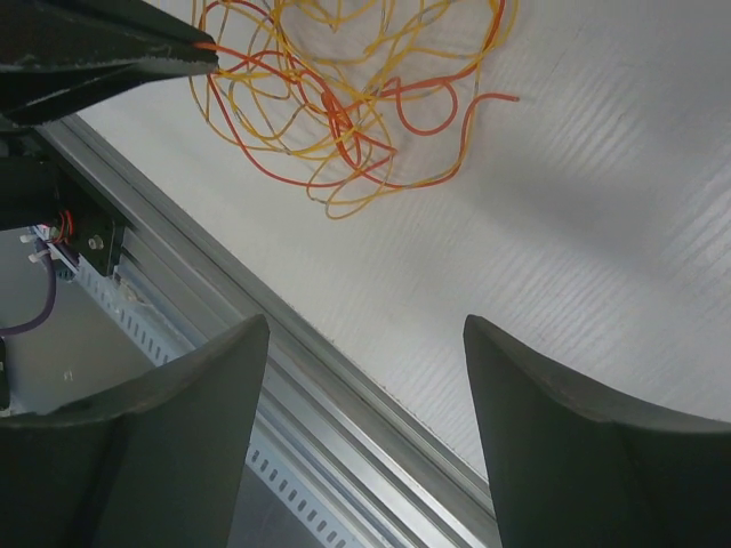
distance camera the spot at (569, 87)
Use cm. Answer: roughly 18.7 cm
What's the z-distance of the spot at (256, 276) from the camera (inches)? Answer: roughly 12.4 in
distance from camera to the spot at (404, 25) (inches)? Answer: roughly 8.4 in
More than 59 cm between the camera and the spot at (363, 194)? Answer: no
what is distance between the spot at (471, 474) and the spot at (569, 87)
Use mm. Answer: roughly 217 mm
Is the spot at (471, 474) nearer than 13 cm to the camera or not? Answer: no
